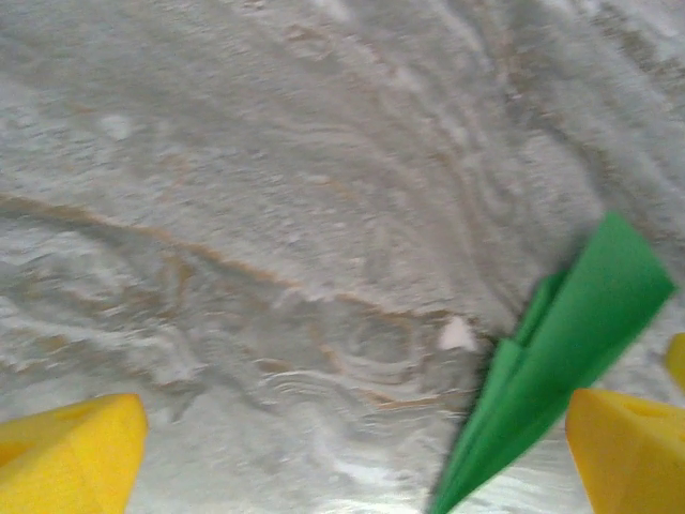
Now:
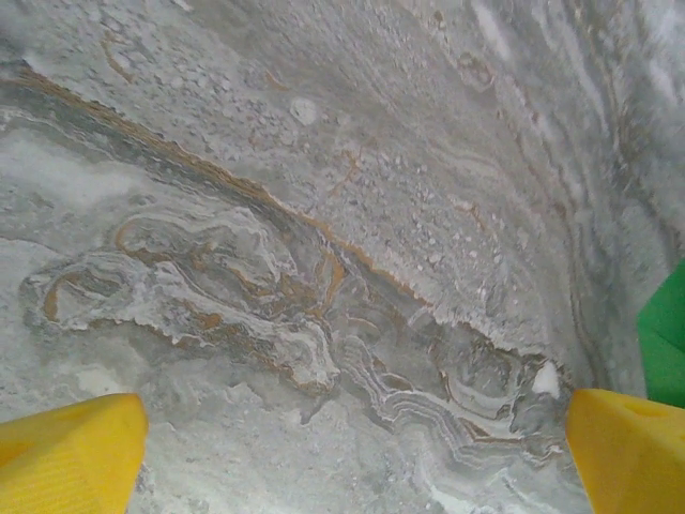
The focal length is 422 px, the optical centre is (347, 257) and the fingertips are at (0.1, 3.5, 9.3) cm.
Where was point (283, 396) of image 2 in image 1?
[147, 399]
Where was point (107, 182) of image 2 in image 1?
out of view
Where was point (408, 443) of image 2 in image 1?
[298, 422]
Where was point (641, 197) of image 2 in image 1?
[546, 125]
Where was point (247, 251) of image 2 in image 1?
[81, 271]
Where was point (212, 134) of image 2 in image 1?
[20, 170]
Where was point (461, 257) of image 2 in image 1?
[326, 231]
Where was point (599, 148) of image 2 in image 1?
[481, 85]
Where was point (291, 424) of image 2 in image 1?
[161, 423]
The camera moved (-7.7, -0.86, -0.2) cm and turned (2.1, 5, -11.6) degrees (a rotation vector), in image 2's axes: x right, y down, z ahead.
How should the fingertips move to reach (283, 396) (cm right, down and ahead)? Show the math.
Same point in image 1: (147, 399)
Lens distortion: small
With the camera's turn undone = (147, 399) rotated by (-2.1, -5, 11.6) degrees = (69, 374)
Shift in x = 69 - 283 = -214 px
Pixels from centre = 69 - 347 = -278 px
Depth = (focal length * move right - pixels from centre * move ahead) / shift = (422 * (-7.7) - (-278) * (-0.2)) / (-214) = (-3249.4 - 55.6) / (-214) = -3305 / (-214) = 15.4 cm
Right of the camera = (x - centre x) * depth / focal length = (283 - 347) * 15.4 / 422 = -2.3 cm
Down from the camera = (y - centre y) * depth / focal length = (396 - 257) * 15.4 / 422 = 5.1 cm
From the fingertips = (right, down, depth) - fingertips = (-2.3, 5.1, 15.4) - (0.1, 3.5, 9.3) = (-2.4, 1.6, 6.1) cm
Between the fingers? no
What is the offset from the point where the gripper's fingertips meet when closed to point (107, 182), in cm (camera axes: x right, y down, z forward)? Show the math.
Same point in image 1: out of view, so can't triangulate
Estimated depth ≈ 12.9 cm
Right of the camera = (x - centre x) * depth / focal length = (107 - 347) * 12.9 / 422 = -7.3 cm
Down from the camera = (y - centre y) * depth / focal length = (182 - 257) * 12.9 / 422 = -2.3 cm
From the fingertips = (right, down, depth) - fingertips = (-7.3, -2.3, 12.9) - (0.1, 3.5, 9.3) = (-7.4, -5.8, 3.6) cm
Between the fingers? no
